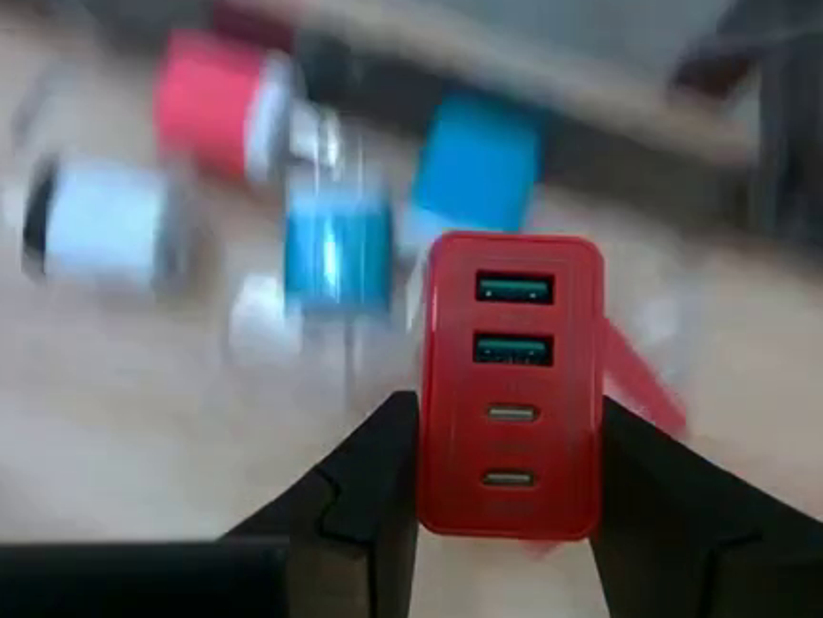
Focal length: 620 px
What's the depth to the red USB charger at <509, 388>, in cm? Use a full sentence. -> The camera is separated from the red USB charger at <509, 388> by 9.0 cm.
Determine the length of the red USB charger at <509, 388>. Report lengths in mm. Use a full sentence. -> Lengthwise, the red USB charger at <509, 388> comes in at around 44 mm.
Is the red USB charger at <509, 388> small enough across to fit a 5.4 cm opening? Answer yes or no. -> yes
